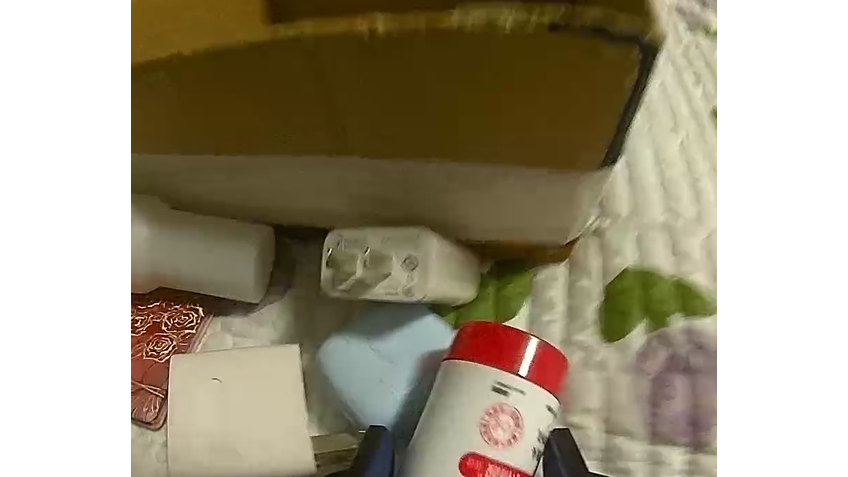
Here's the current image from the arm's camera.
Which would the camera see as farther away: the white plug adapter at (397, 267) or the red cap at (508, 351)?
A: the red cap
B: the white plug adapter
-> B
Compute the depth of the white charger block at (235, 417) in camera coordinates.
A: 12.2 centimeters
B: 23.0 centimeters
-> A
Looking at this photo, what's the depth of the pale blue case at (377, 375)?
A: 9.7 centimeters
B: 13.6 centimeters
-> B
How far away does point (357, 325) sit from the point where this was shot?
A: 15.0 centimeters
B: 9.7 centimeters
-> A
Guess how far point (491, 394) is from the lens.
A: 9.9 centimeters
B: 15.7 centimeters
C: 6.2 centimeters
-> A
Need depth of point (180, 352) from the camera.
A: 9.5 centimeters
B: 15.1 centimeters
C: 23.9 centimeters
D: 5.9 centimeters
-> B
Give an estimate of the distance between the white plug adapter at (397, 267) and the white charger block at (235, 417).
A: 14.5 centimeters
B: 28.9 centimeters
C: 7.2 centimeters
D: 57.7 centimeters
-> C
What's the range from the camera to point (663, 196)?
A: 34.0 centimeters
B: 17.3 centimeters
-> B
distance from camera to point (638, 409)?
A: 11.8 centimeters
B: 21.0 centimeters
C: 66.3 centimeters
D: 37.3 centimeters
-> A
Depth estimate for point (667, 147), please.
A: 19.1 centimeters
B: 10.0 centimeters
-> A
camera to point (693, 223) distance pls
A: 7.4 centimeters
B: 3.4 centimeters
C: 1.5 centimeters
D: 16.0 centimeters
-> D
